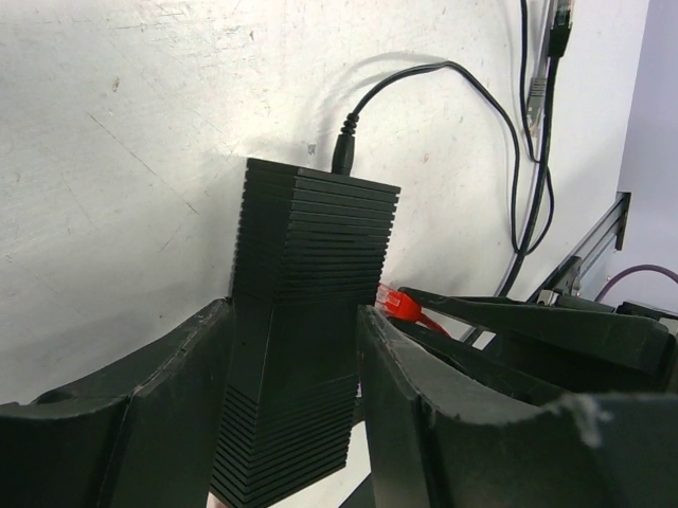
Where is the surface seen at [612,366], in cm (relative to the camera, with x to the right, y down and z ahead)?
(12.0, 5.0, 20.8)

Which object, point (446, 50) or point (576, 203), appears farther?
point (576, 203)

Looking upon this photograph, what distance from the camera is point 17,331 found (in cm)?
12.5

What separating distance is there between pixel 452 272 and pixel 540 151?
0.478 ft

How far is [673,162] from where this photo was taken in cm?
63.9

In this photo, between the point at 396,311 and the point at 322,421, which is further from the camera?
the point at 396,311

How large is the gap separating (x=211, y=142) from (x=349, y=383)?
123 mm

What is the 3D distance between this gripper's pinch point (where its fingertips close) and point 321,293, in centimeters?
3.6

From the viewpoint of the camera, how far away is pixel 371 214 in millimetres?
196

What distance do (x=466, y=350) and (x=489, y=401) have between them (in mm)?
173

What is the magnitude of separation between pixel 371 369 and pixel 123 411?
2.34 inches

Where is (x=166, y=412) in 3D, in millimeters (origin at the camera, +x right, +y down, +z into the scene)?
(-31, 29, 81)

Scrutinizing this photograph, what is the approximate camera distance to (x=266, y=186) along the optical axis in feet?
0.55

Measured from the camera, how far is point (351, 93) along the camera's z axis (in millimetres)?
208

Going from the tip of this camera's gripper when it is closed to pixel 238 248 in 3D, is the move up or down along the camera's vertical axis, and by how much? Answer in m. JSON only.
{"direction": "up", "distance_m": 0.021}

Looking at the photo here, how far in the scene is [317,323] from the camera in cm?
18.6

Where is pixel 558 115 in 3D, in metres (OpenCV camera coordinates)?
(0.191, -0.121, 0.413)

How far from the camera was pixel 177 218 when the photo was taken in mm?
156

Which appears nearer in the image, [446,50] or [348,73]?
[348,73]

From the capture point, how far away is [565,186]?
1.555 ft

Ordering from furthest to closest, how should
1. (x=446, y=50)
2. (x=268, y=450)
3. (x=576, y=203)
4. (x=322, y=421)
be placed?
(x=576, y=203) > (x=446, y=50) > (x=322, y=421) > (x=268, y=450)

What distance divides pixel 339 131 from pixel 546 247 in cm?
34.1

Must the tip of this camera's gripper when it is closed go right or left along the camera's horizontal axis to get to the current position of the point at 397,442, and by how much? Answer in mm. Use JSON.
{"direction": "right", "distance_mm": 25}

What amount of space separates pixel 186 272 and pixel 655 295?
2.541ft

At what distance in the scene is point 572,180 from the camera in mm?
489

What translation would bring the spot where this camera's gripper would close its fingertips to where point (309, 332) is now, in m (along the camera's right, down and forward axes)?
(0.003, 0.013, 0.035)

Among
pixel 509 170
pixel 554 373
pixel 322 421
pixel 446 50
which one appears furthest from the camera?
pixel 509 170
